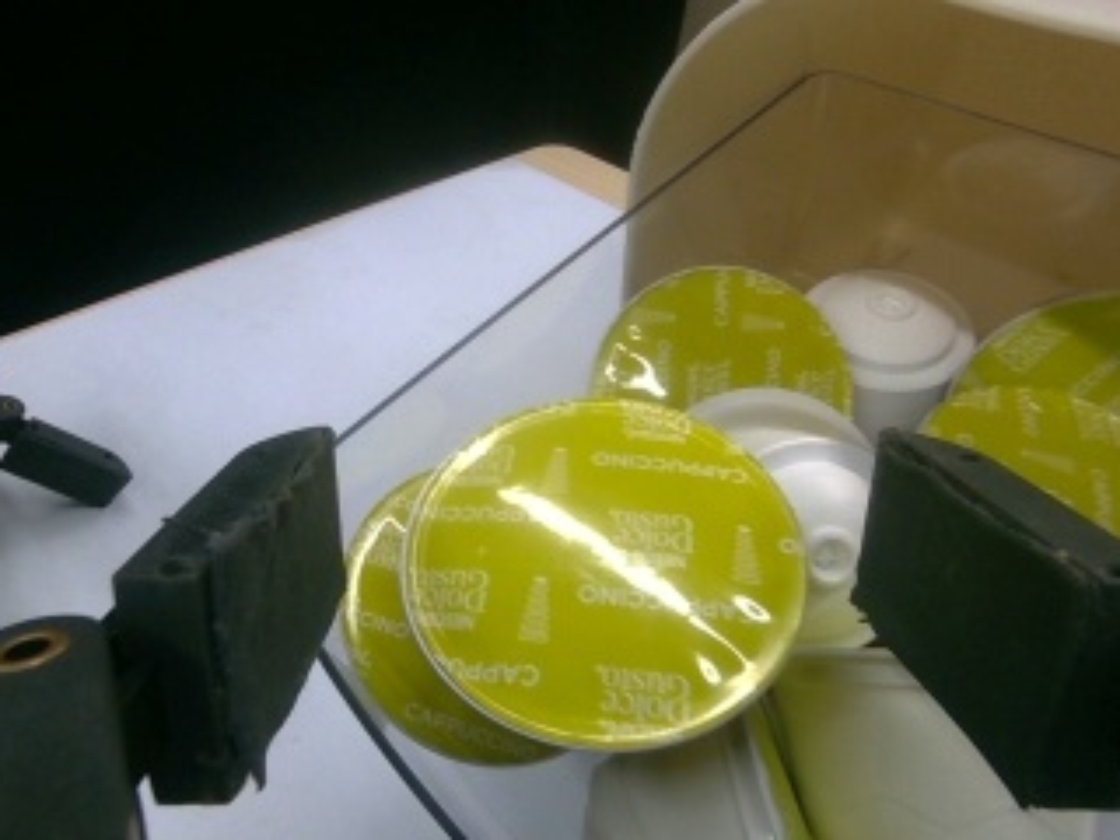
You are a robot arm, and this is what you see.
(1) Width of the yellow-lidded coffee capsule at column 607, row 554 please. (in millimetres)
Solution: 52
